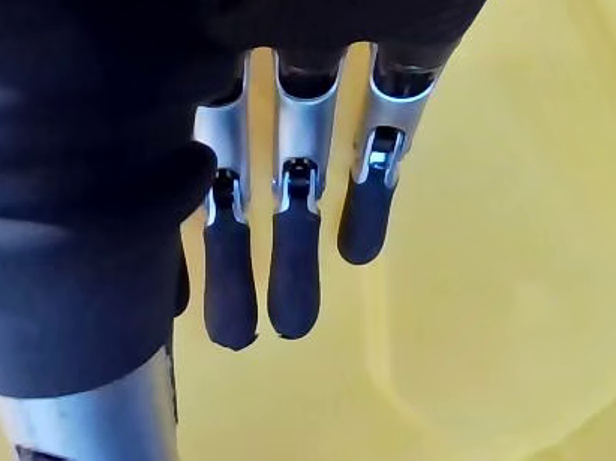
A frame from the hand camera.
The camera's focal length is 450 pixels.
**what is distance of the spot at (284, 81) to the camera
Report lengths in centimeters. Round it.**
12cm or so.

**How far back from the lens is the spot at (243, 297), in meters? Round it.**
That's 0.14m.

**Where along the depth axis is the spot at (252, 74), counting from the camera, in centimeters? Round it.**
Roughly 12cm.

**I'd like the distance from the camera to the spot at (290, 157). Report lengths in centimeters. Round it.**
I'd say 13cm.

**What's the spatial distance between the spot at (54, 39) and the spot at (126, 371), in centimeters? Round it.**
Somewhere around 4cm.

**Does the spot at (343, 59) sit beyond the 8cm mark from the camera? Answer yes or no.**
yes

